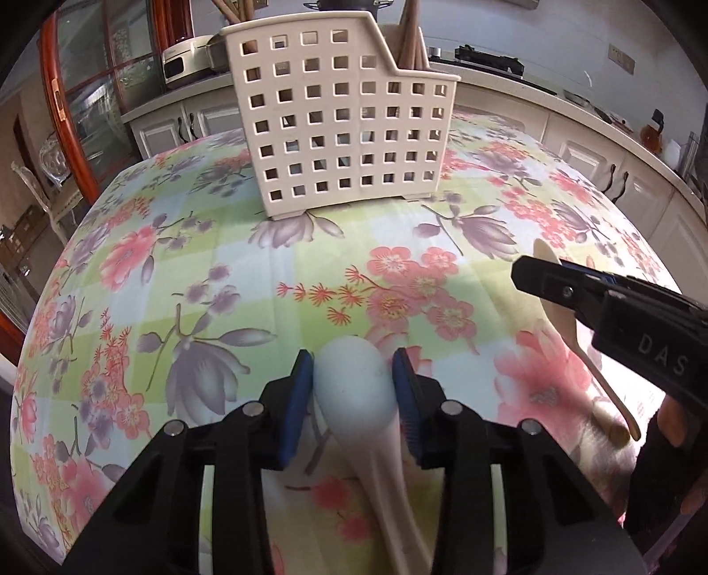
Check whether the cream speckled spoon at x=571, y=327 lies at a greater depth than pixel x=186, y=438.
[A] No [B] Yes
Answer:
B
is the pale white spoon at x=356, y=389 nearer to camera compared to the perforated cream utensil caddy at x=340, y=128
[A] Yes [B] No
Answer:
A
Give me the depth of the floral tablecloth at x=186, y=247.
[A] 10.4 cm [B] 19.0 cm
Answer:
B
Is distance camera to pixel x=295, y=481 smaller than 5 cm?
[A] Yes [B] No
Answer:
B
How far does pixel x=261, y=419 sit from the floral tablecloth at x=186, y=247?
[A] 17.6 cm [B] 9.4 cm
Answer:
A
